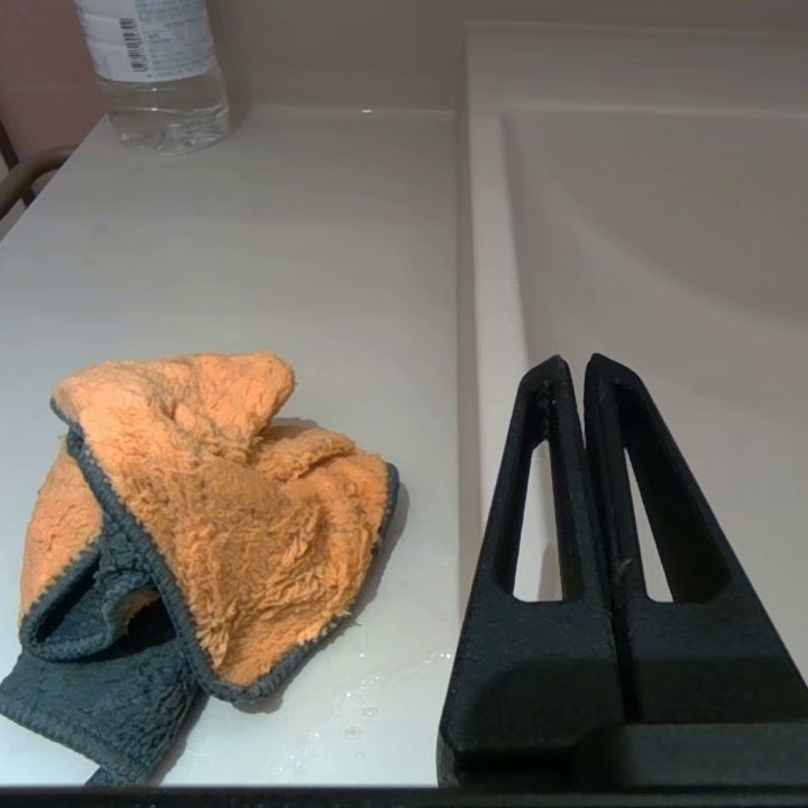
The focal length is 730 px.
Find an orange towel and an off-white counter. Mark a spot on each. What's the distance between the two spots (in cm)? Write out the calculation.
Orange towel: at (208, 516), depth ≈ 17.4 cm
Off-white counter: at (265, 257), depth ≈ 35.8 cm
Offset in the image plane ≈ 11.3 cm
Depth offset = 35.8 - 17.4 = 18.4 cm
Total distance = √(offset in the image plane² + depth offset²) = √(11.3² + 18.4²) = 21.6 cm
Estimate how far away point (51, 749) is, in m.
0.18
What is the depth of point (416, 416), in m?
0.28
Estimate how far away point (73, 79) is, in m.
0.49
